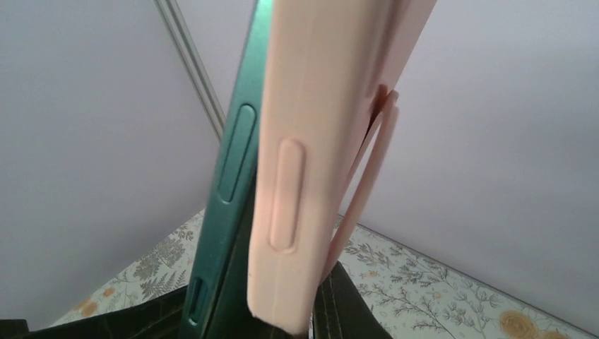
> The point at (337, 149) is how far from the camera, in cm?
4.5 centimeters
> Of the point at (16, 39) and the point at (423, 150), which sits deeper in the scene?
the point at (16, 39)
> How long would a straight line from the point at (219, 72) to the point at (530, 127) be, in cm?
53.6 centimeters
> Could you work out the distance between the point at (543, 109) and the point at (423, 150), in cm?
13.1 centimeters
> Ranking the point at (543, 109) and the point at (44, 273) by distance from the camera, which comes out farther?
the point at (44, 273)
